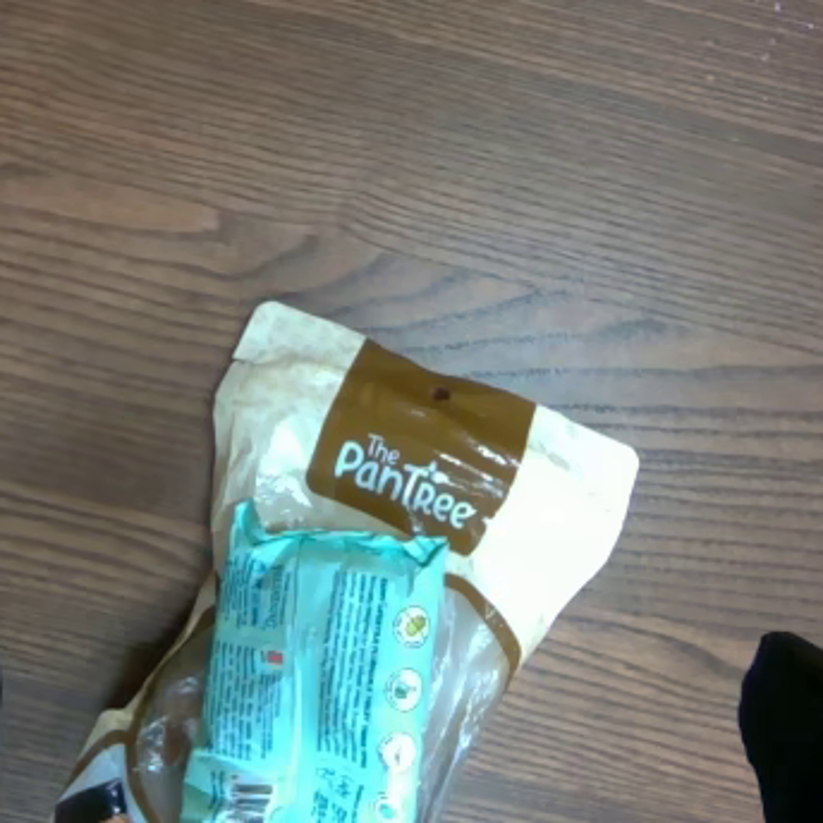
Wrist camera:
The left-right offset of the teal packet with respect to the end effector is 13 mm to the left.
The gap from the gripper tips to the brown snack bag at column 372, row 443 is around 177 mm.
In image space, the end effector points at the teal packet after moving down.
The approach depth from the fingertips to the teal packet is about 103 mm.
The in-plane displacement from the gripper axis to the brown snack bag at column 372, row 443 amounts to 5 mm to the right and 62 mm down.
